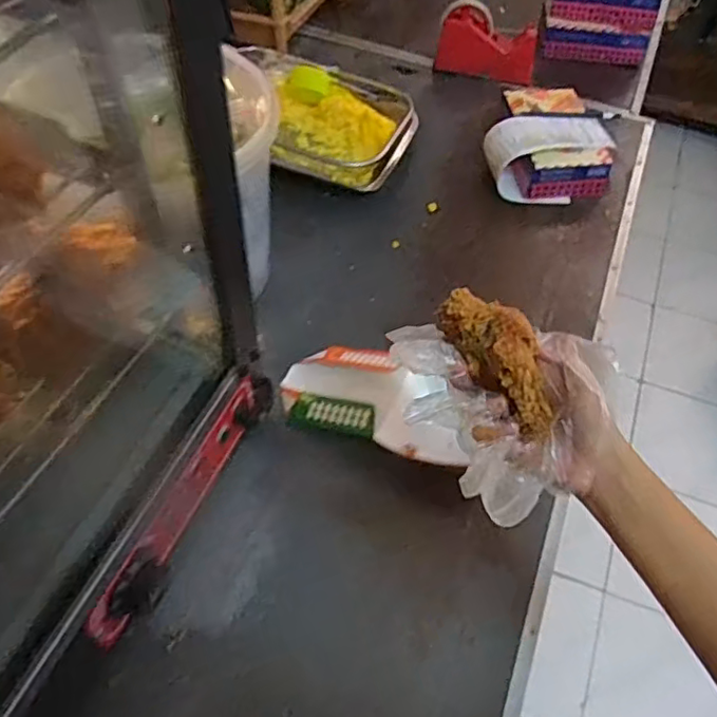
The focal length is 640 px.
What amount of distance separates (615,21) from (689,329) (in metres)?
0.913

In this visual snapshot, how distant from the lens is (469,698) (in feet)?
1.734

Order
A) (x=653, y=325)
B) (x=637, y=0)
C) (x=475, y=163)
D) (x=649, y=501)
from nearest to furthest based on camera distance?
(x=649, y=501)
(x=475, y=163)
(x=637, y=0)
(x=653, y=325)

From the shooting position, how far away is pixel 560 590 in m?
1.217

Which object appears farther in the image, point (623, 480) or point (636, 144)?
point (636, 144)

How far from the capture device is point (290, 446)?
0.626m

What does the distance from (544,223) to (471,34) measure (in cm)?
39.0

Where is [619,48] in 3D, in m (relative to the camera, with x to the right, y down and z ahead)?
(0.455, -0.543, 1.096)

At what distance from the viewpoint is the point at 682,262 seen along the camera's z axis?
1845 millimetres

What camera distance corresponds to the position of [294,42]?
1093mm

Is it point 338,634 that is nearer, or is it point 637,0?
point 338,634

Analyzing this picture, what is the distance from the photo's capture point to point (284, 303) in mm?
769

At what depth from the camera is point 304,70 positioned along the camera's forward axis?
0.933 m

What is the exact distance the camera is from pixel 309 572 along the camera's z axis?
588 millimetres

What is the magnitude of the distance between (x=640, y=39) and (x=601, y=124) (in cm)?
29.2

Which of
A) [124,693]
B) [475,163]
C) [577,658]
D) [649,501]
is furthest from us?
[577,658]

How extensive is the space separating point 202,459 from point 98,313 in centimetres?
15.0

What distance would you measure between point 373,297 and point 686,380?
1165mm

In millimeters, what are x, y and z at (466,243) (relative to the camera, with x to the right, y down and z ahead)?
(141, -151, 837)

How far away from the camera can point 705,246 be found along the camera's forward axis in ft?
6.058

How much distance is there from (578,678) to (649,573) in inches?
36.96

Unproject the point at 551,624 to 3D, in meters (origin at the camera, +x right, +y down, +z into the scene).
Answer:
(0.370, 0.510, 1.212)
